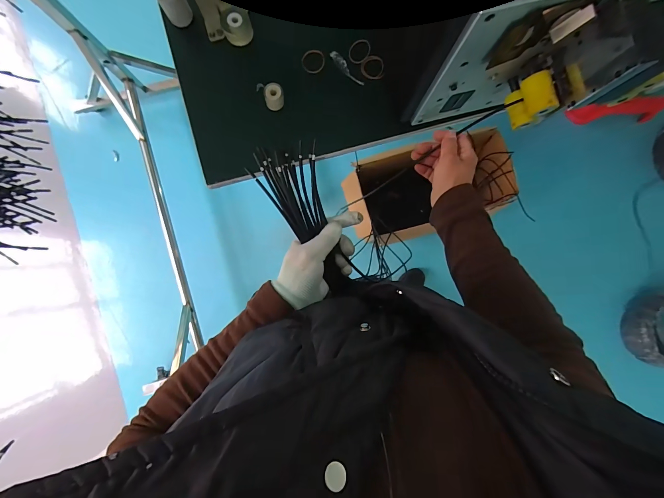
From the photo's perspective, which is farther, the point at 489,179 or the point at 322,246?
the point at 489,179

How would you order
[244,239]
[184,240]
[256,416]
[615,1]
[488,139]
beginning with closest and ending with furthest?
[256,416] < [615,1] < [488,139] < [184,240] < [244,239]

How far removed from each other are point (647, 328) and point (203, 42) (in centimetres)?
167.9

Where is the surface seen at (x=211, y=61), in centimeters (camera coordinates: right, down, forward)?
(-22.7, -35.3, 56.3)

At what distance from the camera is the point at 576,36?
1.155 ft

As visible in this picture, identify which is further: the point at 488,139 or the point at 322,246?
the point at 488,139

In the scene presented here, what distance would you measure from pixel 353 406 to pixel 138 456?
0.294 ft

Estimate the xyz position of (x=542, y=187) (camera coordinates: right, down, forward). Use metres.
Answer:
(1.048, -0.307, 1.488)

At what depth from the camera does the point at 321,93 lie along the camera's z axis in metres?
0.639

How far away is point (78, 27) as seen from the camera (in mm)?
900

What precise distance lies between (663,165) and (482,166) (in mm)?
780

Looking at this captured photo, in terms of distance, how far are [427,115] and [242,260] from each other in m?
0.956

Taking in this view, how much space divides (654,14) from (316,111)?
509 millimetres

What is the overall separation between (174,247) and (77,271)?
3.245ft

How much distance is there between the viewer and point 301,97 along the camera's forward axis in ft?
2.085

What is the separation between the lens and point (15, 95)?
1.159m

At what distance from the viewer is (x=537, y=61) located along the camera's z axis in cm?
40.1

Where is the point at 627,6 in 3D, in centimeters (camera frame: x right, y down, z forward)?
(29.8, -24.5, 30.1)

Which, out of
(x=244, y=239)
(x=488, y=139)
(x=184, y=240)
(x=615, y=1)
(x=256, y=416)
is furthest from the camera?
(x=244, y=239)

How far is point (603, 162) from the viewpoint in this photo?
1.304m

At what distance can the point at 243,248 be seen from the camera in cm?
125.6

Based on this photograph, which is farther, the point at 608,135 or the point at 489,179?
the point at 608,135

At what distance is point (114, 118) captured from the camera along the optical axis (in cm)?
129.8
